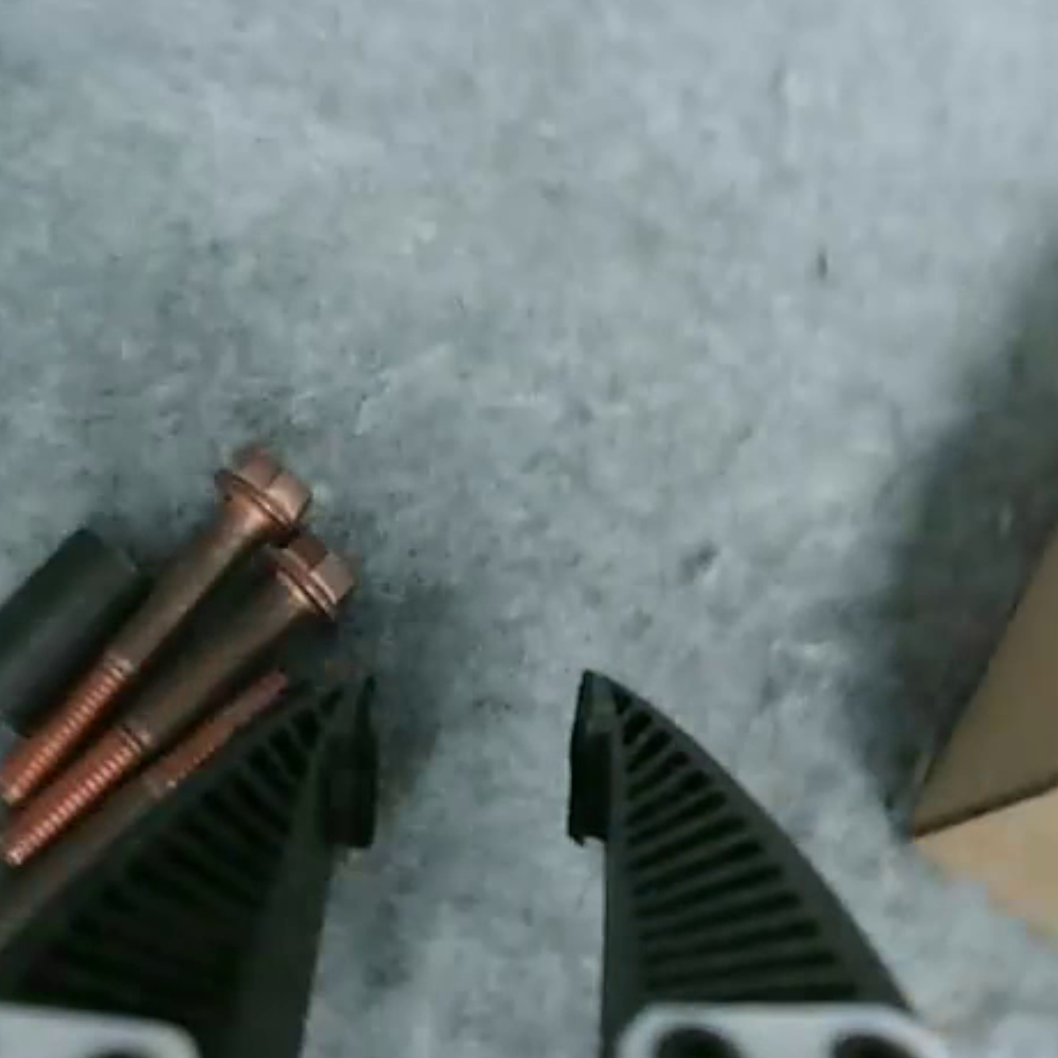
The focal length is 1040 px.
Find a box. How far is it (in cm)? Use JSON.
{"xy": [1047, 794], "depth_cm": 13.6}
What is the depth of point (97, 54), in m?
0.253
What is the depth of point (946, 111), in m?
0.259
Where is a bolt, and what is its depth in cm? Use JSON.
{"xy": [310, 586], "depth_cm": 18.1}
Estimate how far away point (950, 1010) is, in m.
0.165
